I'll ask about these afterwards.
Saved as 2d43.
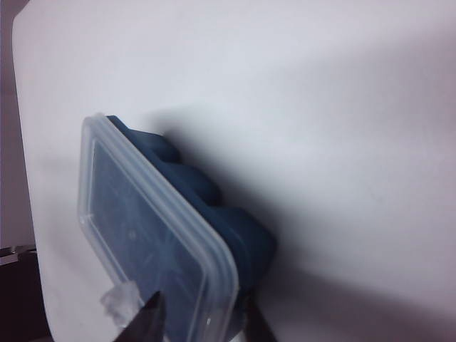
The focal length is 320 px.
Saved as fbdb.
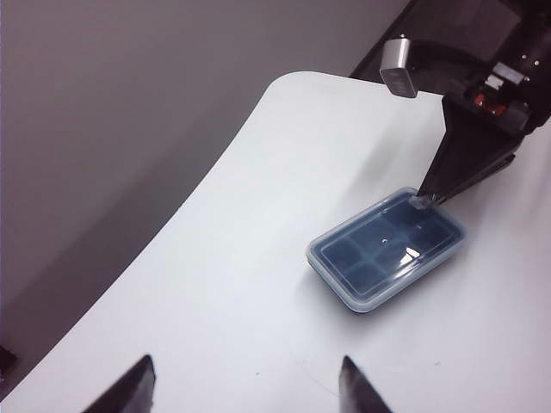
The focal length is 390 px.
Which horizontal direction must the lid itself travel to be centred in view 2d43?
Right.

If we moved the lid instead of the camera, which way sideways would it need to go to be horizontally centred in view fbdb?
Left.

